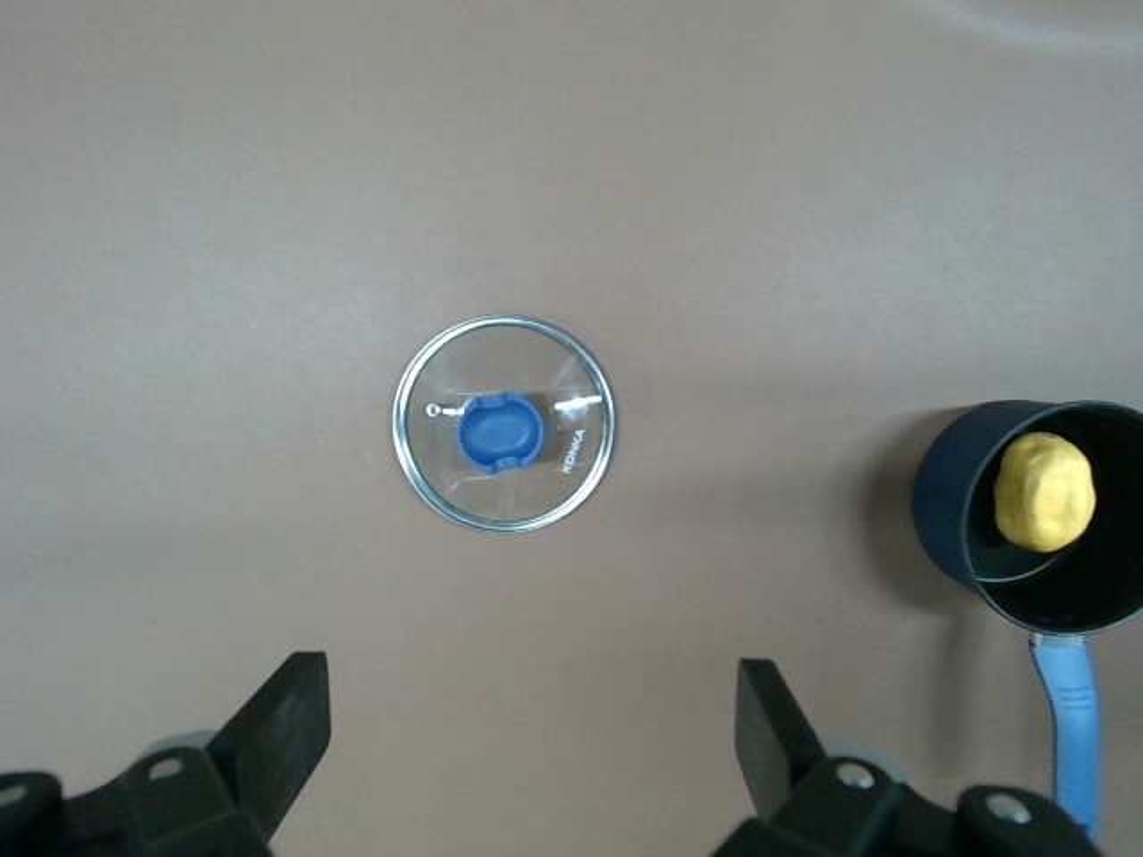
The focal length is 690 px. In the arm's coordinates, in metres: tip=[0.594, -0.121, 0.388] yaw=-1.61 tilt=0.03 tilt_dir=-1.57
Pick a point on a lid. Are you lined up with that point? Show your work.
Lid: pixel (504, 427)
Spot straight below the gripper: (552, 471)
Error right in the image: about -0.032 m
Error up in the image: about 0.041 m
Image right, in the arm's axes = (cos(yaw), sin(yaw)) = (cos(-1.61), sin(-1.61)) = (-0.039, -0.999)
Image up, in the arm's axes = (-sin(yaw), cos(yaw)) = (0.999, -0.039)
Move = error right * image right + error up * image up = -0.032 * (-0.039, -0.999) + 0.041 * (0.999, -0.039) = (0.042, 0.030) m
New position = tip + move = (0.594, -0.121) + (0.042, 0.030) = (0.636, -0.091) m
Distance to move = sqrt(0.042^2 + 0.030^2) = 0.052 m
Lined up (within 0.02 m)? 0.052 >= 0.02, so no
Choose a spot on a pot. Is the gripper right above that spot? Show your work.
Pot: pixel (958, 500)
Spot straight below the gripper: (552, 471)
Error right in the image: about 0.296 m
Error up in the image: about -0.019 m
Image right, in the arm's axes = (cos(yaw), sin(yaw)) = (cos(-1.61), sin(-1.61)) = (-0.039, -0.999)
Image up, in the arm's axes = (-sin(yaw), cos(yaw)) = (0.999, -0.039)
Move = error right * image right + error up * image up = 0.296 * (-0.039, -0.999) + (-0.019) * (0.999, -0.039) = (-0.031, -0.295) m
New position = tip + move = (0.594, -0.121) + (-0.031, -0.295) = (0.563, -0.416) m
Distance to move = sqrt((-0.031)^2 + (-0.295)^2) = 0.297 m
Lined up (within 0.02 m)? 0.297 >= 0.02, so no
